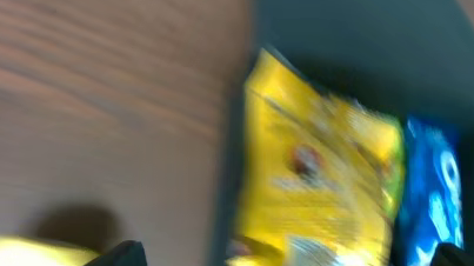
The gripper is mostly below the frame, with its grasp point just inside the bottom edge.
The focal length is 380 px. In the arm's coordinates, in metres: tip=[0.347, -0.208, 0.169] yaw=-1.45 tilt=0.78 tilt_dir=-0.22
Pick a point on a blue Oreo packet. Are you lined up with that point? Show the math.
Blue Oreo packet: pixel (429, 218)
Spot straight below the gripper: (200, 244)
Offset right in the picture ≈ 0.150 m
Offset up in the picture ≈ 0.019 m
Picture right, in the arm's axes = (cos(yaw), sin(yaw)) = (cos(-1.45), sin(-1.45)) = (0.121, -0.993)
Picture up, in the arm's axes = (-sin(yaw), cos(yaw)) = (0.993, 0.121)
Move = offset right × picture right + offset up × picture up = 0.150 × (0.121, -0.993) + 0.019 × (0.993, 0.121) = (0.037, -0.147) m
New position = tip + move = (0.347, -0.208) + (0.037, -0.147) = (0.384, -0.355) m
Distance to move = √(0.037² + (-0.147)²) = 0.152 m
Lined up (within 0.02 m)? 0.152 ≥ 0.02, so no
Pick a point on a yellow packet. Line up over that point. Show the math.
Yellow packet: pixel (325, 170)
Spot straight below the gripper: (200, 244)
Offset right in the picture ≈ 0.055 m
Offset up in the picture ≈ 0.042 m
Picture right, in the arm's axes = (cos(yaw), sin(yaw)) = (cos(-1.45), sin(-1.45)) = (0.121, -0.993)
Picture up, in the arm's axes = (-sin(yaw), cos(yaw)) = (0.993, 0.121)
Move = offset right × picture right + offset up × picture up = 0.055 × (0.121, -0.993) + 0.042 × (0.993, 0.121) = (0.048, -0.050) m
New position = tip + move = (0.347, -0.208) + (0.048, -0.050) = (0.395, -0.258) m
Distance to move = √(0.048² + (-0.050)²) = 0.069 m
Lined up before moving (within 0.02 m)? 0.069 ≥ 0.02, so no
